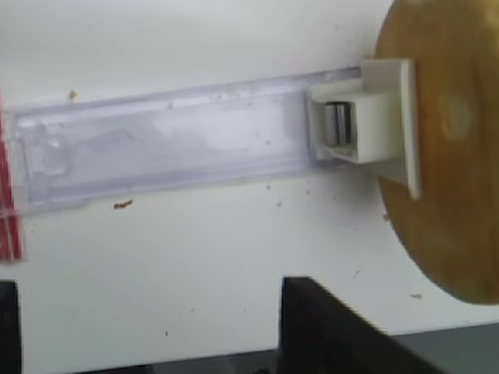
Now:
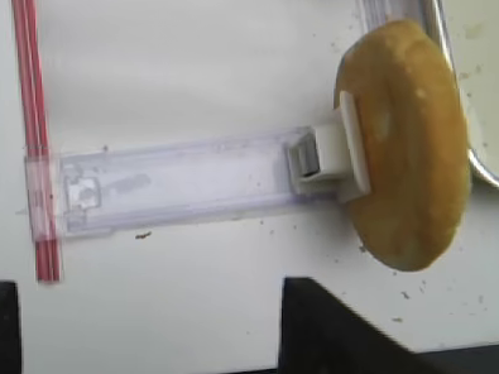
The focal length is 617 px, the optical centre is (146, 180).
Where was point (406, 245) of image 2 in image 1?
[463, 280]
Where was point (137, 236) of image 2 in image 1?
[115, 206]
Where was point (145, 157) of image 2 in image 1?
[125, 108]
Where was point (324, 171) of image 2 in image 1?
[363, 158]
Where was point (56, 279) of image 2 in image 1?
[17, 259]
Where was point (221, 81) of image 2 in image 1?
[226, 3]
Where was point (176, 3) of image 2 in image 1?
out of view
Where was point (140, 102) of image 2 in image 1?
[117, 34]
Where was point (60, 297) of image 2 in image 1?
[24, 280]
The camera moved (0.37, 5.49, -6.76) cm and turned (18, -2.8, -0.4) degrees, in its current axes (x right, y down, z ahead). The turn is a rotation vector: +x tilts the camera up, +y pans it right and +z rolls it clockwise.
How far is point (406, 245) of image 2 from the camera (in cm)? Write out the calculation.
Match in image 1: (463, 280)
Lens distortion: small
With the camera's turn undone = (463, 280) rotated by (-18, 2.8, 0.4) degrees = (539, 506)
Disparity in y = 506 − 245 = 261 px
Pixels from centre = 506 − 180 = 326 px
Depth = (focal length × move down − pixels from centre × move ahead) / disparity = (617 × 5.49 − 326 × (-6.76)) / 261 = (3387.33 − (-2203.76)) / 261 = 5591.09 / 261 = 21.4 cm
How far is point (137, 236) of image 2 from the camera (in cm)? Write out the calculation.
Match in image 1: (115, 206)
Lens distortion: small
With the camera's turn undone = (115, 206) rotated by (-18, 2.8, 0.4) degrees = (143, 409)
Disparity in y = 409 − 236 = 173 px
Pixels from centre = 409 − 180 = 229 px
Depth = (focal length × move down − pixels from centre × move ahead) / disparity = (617 × 5.49 − 229 × (-6.76)) / 173 = (3387.33 − (-1548.04)) / 173 = 4935.37 / 173 = 28.5 cm
